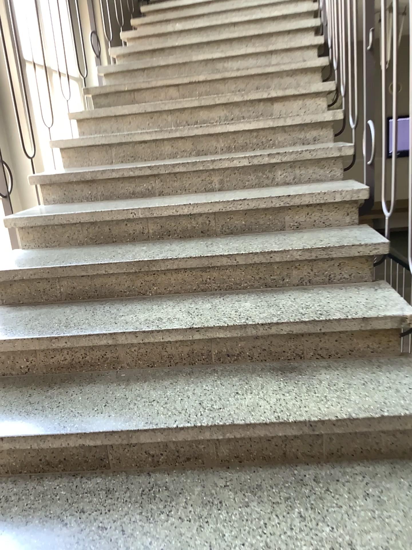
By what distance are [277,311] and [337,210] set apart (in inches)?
26.6

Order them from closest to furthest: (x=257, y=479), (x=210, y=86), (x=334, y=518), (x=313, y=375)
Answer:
(x=334, y=518)
(x=257, y=479)
(x=313, y=375)
(x=210, y=86)

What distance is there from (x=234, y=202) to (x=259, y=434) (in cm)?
106

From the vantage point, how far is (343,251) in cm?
169

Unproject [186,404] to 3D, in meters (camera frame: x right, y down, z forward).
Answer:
(-0.05, 0.39, 1.34)

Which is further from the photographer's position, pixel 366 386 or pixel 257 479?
pixel 366 386

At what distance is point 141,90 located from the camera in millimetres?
3006

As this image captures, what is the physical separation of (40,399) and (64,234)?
90 cm

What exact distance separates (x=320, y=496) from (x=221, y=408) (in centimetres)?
34

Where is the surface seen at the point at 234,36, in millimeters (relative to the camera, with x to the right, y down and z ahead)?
(216, -1741, 3438)

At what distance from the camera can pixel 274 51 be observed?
10.5 ft

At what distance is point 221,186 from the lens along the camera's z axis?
2260 mm

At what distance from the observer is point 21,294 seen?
1.85 m

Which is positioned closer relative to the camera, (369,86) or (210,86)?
(369,86)

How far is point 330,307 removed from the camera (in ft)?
4.97

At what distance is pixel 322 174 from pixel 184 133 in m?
0.79

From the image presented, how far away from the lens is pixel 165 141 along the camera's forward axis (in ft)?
8.45

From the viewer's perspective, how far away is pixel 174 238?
204 cm

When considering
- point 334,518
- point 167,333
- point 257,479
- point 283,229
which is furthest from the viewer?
point 283,229

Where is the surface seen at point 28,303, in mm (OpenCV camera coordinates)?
(-715, 137, 1851)

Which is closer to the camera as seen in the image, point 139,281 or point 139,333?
point 139,333

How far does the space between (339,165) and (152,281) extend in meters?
1.14

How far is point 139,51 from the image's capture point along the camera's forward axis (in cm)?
356
